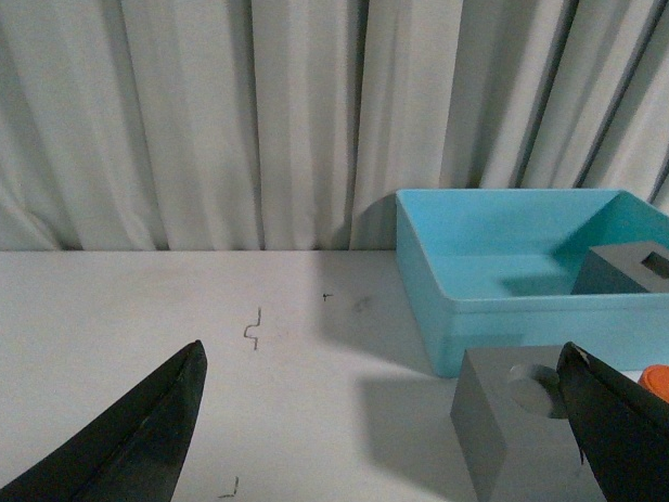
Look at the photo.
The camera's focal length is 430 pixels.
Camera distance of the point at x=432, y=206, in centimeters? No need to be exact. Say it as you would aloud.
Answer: Fifty-seven centimetres.
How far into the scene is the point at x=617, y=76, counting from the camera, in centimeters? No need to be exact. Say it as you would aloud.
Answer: Fifty centimetres.
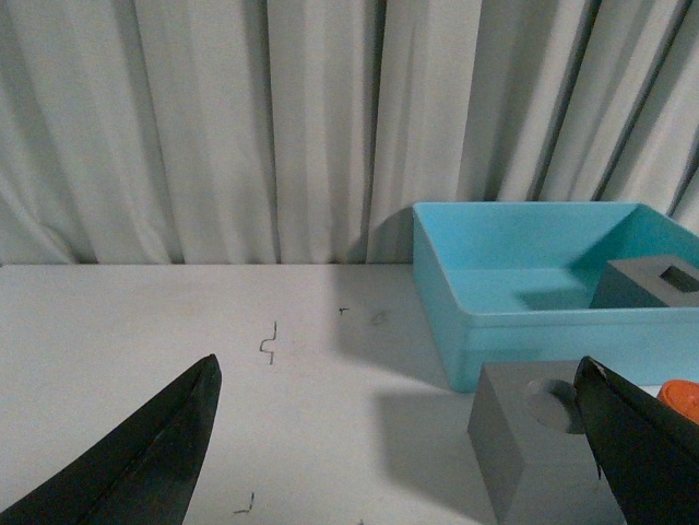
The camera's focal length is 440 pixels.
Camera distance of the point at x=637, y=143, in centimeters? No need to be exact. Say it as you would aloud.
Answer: Fifty-four centimetres.
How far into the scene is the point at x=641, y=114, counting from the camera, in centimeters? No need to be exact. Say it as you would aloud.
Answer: Fifty-three centimetres.
